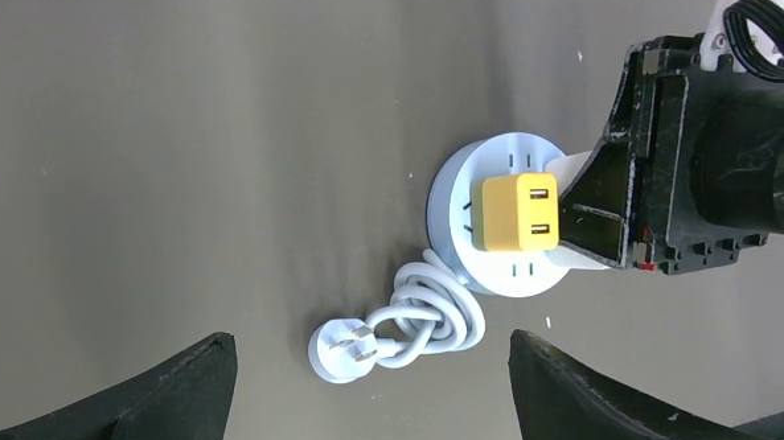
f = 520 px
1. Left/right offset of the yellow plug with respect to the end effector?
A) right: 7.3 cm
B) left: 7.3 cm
A
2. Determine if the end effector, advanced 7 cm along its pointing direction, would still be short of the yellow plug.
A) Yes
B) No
A
